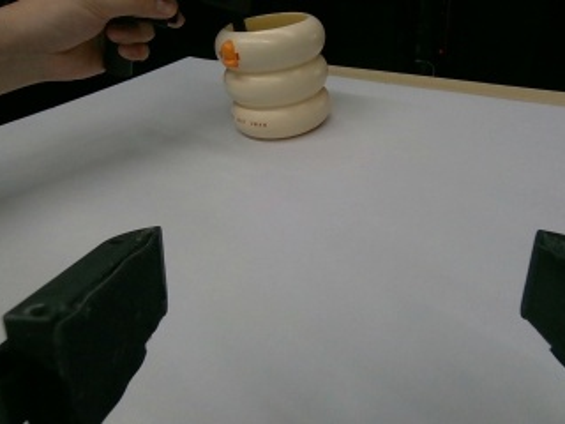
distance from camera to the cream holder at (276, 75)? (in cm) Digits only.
33.9

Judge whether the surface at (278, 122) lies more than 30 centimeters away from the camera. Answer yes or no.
yes

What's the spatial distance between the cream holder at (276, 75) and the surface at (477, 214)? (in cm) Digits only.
20.5

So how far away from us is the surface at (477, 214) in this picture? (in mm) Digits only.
244

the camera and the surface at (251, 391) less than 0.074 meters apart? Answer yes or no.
no

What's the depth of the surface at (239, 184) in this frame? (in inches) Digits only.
12.8

